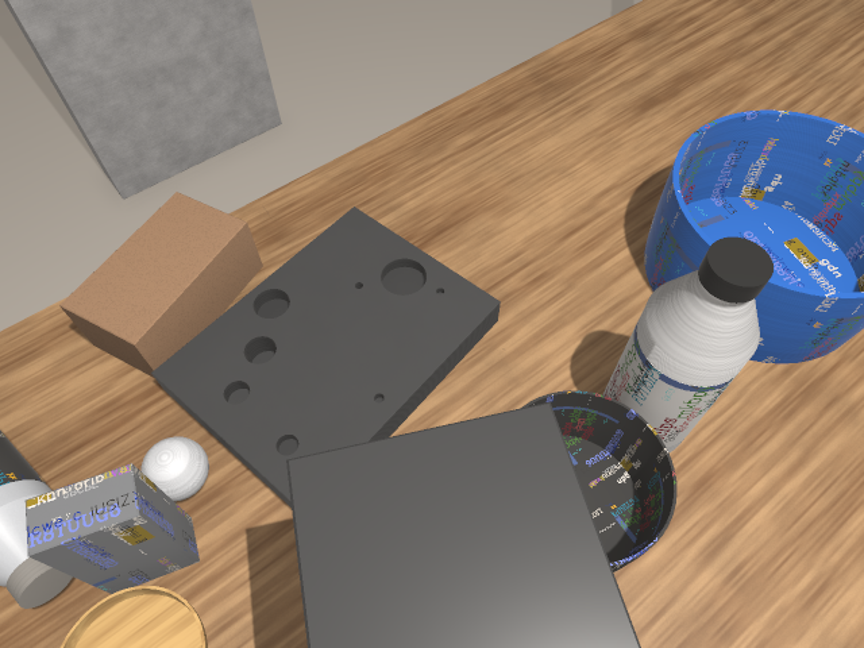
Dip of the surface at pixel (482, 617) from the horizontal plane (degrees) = 0
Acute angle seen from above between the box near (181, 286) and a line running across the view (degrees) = 62
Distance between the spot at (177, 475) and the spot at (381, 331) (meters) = 0.160
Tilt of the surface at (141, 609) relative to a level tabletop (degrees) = 0
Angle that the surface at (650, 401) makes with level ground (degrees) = 90
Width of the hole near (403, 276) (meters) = 0.034
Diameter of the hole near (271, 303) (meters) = 0.026
